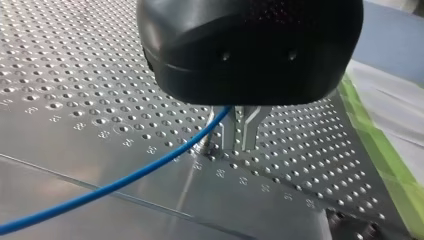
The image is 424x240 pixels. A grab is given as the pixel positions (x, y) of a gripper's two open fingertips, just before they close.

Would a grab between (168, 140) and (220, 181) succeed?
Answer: Yes

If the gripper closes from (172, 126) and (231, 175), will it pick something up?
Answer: Yes

